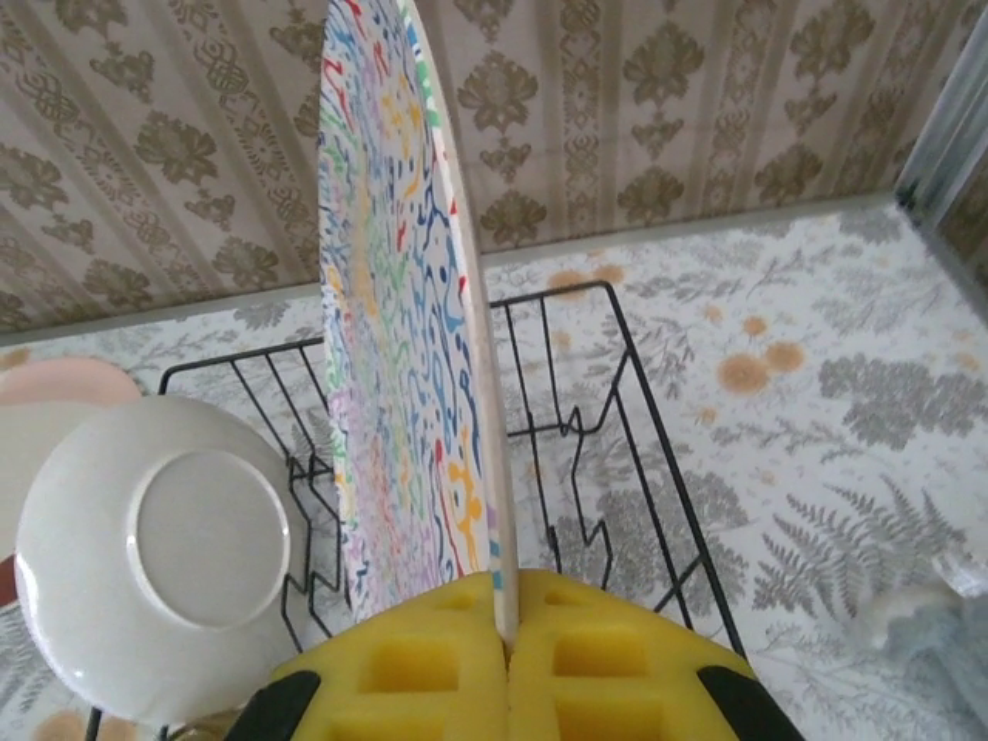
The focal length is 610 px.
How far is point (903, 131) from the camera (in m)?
0.584
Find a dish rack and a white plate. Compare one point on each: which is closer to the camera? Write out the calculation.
Dish rack: at (561, 412), depth: about 50.9 cm
White plate: at (159, 536), depth: about 33.7 cm
Depths: 33.7 < 50.9
Closer: white plate
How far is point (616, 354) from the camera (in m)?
0.536
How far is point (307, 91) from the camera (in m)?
0.492
